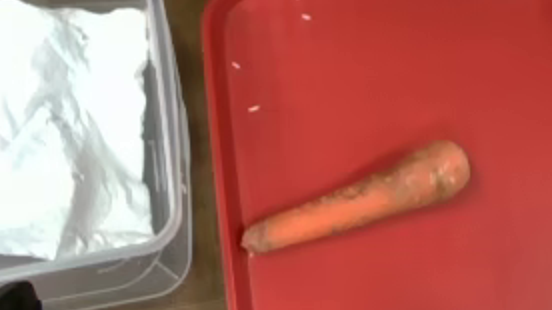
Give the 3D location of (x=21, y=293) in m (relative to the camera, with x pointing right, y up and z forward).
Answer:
(-0.035, -0.019, 0.098)

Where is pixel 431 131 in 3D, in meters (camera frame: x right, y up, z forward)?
(0.107, 0.016, 0.438)

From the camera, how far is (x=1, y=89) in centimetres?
36.1

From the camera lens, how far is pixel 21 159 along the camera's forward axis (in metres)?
0.354

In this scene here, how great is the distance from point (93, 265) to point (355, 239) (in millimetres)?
157

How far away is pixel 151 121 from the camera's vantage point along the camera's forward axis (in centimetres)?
41.1

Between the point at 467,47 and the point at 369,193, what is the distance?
0.145 metres

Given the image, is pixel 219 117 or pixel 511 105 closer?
pixel 219 117

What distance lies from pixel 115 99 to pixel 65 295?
0.368 feet

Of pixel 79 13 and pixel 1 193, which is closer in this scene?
pixel 1 193

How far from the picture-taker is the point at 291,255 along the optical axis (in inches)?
16.07

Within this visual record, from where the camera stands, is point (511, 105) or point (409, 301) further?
point (511, 105)

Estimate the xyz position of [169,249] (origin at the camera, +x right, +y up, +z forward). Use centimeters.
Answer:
(-6.0, -5.4, 39.8)

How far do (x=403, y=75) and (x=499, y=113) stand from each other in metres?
0.075

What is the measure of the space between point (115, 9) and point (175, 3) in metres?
0.054

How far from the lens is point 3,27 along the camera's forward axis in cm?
36.6

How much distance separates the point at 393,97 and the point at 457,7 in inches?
3.63

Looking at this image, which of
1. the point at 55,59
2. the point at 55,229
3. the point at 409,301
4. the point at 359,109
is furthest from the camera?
the point at 359,109

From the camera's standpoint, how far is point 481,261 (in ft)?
1.370

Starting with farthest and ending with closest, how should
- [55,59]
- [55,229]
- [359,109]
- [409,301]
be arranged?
1. [359,109]
2. [409,301]
3. [55,59]
4. [55,229]

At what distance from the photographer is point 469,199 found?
428mm

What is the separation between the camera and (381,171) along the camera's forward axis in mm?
427

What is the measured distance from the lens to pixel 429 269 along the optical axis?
16.29 inches
